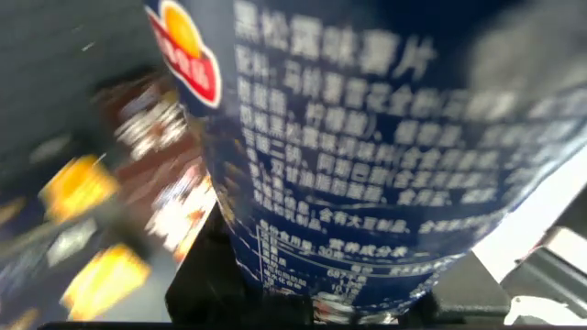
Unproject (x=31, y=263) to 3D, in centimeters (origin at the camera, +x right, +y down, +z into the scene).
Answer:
(-22.4, 8.1, 25.3)

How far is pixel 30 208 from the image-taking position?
36.2cm

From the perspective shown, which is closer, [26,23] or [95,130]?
[26,23]

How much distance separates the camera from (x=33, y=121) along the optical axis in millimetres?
339

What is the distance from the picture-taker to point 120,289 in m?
0.318

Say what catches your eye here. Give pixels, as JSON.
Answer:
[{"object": "can", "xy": [366, 138]}]

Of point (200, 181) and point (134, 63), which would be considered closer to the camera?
point (200, 181)

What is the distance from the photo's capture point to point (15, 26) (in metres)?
0.280

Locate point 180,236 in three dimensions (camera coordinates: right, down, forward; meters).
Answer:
(-0.116, 0.069, 0.303)

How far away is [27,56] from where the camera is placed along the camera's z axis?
0.983 ft

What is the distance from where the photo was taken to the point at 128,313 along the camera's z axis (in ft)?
1.066

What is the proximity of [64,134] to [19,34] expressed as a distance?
0.122 meters

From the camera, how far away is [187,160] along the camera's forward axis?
0.257 m

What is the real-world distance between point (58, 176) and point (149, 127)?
12.0 centimetres

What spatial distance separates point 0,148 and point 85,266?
0.630 ft

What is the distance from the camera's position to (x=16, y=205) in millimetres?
350

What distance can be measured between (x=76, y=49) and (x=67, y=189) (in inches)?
6.76
